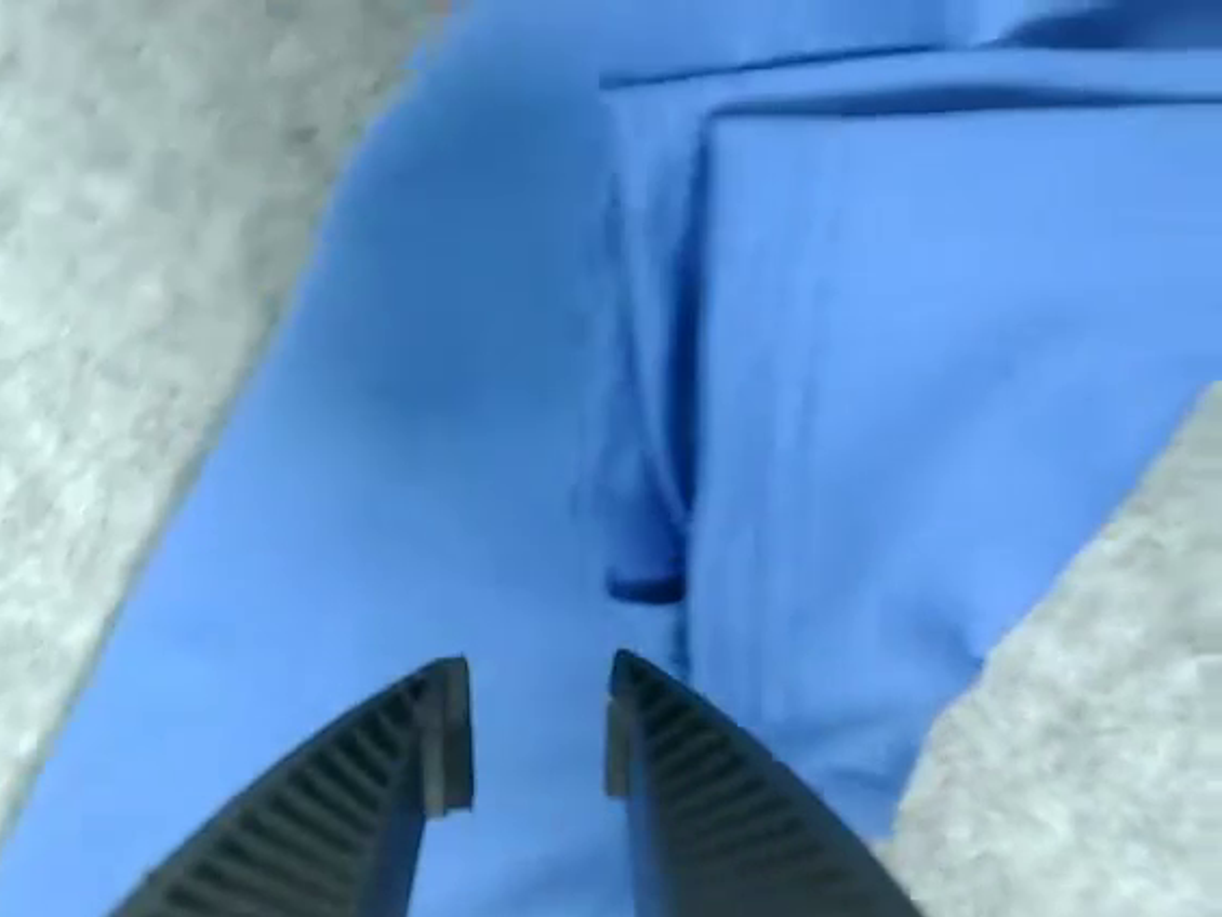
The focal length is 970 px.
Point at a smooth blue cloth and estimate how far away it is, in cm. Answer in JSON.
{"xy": [797, 312], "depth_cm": 14.6}
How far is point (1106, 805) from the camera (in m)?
0.186
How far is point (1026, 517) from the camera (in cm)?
15.0
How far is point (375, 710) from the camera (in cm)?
11.9
